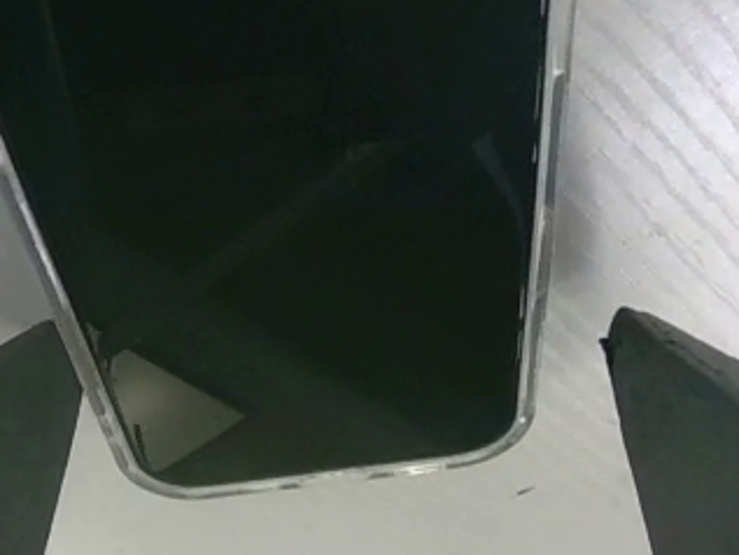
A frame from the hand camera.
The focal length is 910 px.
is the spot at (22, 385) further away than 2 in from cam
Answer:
yes
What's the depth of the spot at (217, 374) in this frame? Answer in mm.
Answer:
148 mm
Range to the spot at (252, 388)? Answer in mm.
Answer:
151 mm
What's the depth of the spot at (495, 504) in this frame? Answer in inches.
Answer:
7.9 in
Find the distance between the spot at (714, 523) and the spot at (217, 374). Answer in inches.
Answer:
3.0 in
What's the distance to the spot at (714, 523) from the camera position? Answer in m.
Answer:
0.109 m
